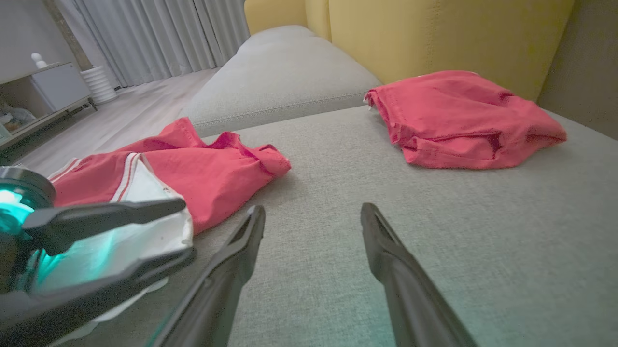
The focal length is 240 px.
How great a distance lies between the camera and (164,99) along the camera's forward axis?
225.5 cm

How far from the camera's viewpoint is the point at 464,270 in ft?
0.45

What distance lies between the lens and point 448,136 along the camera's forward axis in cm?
21.4

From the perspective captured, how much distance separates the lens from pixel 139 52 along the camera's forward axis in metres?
3.00

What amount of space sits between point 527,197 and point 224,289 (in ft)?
0.70

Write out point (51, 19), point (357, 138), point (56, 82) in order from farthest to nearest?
1. point (51, 19)
2. point (56, 82)
3. point (357, 138)

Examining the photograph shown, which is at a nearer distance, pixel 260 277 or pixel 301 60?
pixel 260 277

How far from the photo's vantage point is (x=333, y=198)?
0.639ft

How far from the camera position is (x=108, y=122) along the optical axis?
6.393ft

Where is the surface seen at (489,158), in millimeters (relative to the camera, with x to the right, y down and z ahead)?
(152, -29, 198)

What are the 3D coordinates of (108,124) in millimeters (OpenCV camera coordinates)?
(-1645, -561, 1902)

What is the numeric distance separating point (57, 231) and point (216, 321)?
11.7cm

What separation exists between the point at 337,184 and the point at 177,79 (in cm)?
352.4

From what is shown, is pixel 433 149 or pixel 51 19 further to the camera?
pixel 51 19

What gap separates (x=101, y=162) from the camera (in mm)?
208

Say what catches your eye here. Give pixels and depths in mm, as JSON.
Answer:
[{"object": "low cabinet", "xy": [48, 87], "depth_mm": 1882}]

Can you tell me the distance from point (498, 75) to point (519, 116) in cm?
37.8

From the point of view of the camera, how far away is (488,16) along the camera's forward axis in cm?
40.8
